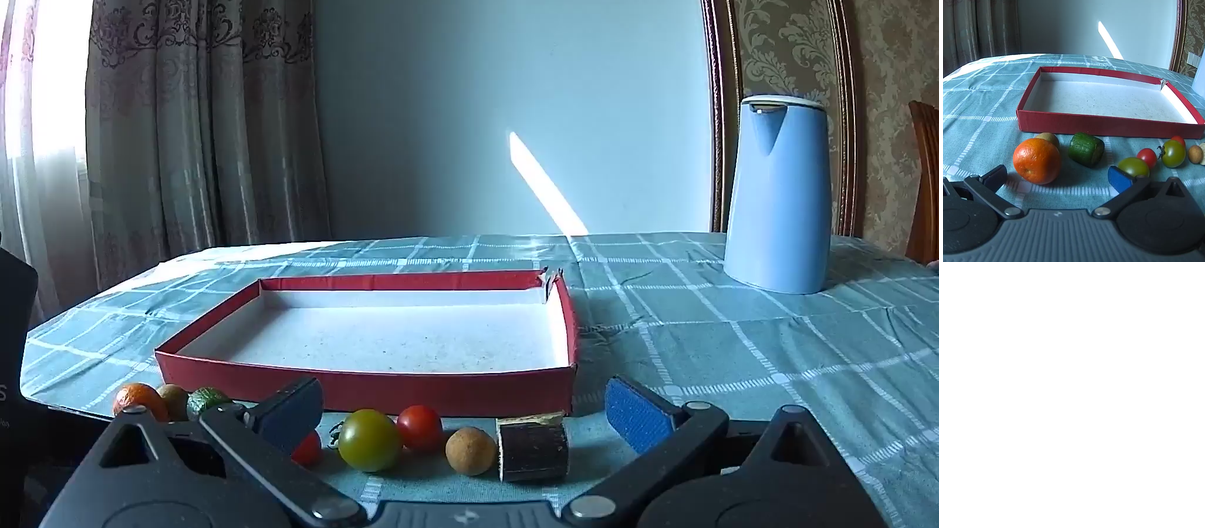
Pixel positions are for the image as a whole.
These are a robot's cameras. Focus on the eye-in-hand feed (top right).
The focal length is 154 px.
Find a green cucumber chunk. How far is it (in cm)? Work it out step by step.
Position in the image: (1086, 149)
Opposite edges: (1079, 163), (1092, 135)
Apparent size = sqrt((1092 - 1079)**2 + (163 - 135)**2) = 31 px
True size ~ 3.2 cm
Distance from the camera = focal length * true size / apparent size = 154 * 3.2 / 31 = 15.9 cm
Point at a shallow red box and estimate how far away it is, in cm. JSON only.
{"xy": [1112, 126], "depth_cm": 18.1}
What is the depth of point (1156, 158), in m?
0.14
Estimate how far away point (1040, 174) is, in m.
0.12
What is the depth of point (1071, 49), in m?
1.08
